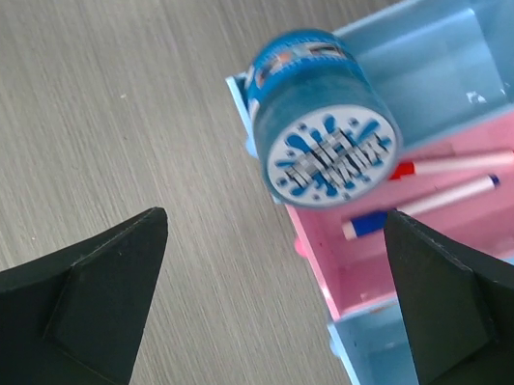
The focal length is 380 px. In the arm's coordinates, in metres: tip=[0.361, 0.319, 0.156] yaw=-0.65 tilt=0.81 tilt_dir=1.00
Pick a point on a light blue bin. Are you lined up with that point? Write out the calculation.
Light blue bin: at (467, 52)
Going straight down, the gripper lands at: (280, 206)
Gap right in the picture ≈ 0.122 m
Gap up in the picture ≈ 0.094 m
Picture right, in the arm's axes = (cos(yaw), sin(yaw)) = (cos(-0.65), sin(-0.65)) = (0.796, -0.605)
Picture up, in the arm's axes = (-sin(yaw), cos(yaw)) = (0.605, 0.796)
Move = gap right × picture right + gap up × picture up = 0.122 × (0.796, -0.605) + 0.094 × (0.605, 0.796) = (0.154, 0.001) m
Goal = tip + move = (0.361, 0.319) + (0.154, 0.001) = (0.515, 0.320) m
Length of the move = √(0.154² + 0.001²) = 0.154 m
Lined up (within 0.02 m)? 0.154 ≥ 0.02, so no
